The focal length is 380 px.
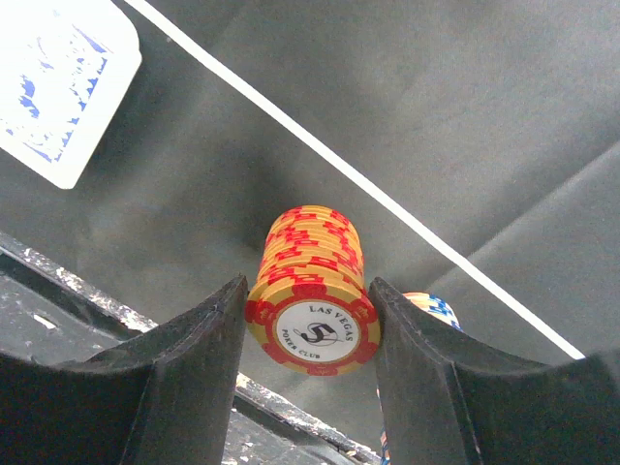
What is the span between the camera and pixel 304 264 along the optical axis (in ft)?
0.389

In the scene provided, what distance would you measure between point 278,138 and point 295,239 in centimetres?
4.0

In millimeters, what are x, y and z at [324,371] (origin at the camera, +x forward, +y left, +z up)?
(127, -5, -45)

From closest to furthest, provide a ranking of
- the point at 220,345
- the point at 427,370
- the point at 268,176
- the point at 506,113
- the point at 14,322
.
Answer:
the point at 427,370 → the point at 220,345 → the point at 506,113 → the point at 268,176 → the point at 14,322

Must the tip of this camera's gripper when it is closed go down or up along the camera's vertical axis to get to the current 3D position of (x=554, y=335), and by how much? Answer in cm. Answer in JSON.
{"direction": "down", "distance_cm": 2.7}

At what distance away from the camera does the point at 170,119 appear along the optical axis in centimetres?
14.4

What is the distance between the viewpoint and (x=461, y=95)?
12.8 cm

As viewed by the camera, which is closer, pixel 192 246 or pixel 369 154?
pixel 369 154

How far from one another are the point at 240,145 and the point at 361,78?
2.01 inches

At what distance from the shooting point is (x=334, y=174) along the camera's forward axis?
14.8cm

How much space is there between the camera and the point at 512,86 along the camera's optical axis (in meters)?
0.125

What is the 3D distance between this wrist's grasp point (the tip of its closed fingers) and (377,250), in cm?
3.6

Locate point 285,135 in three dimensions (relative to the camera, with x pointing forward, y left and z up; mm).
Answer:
(142, 9, 38)

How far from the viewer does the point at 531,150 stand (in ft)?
0.442

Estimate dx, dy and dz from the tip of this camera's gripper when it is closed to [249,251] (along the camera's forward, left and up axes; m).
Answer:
(0.022, 0.026, 0.013)

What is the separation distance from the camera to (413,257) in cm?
16.3

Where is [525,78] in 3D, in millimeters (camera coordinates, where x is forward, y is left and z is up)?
(124, -71, 52)

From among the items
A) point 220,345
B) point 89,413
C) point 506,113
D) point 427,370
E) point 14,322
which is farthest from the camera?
point 14,322

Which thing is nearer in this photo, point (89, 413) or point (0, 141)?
point (89, 413)

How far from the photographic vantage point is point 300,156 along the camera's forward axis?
5.73 inches

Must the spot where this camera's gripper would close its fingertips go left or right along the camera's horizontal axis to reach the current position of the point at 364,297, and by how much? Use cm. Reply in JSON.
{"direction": "right", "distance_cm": 1.8}

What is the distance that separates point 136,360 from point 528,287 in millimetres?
158

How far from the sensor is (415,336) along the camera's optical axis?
0.088 m

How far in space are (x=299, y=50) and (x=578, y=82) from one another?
9.2cm

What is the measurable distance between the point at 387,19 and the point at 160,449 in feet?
0.426

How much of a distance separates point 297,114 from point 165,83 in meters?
0.050

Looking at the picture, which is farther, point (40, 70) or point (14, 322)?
point (14, 322)
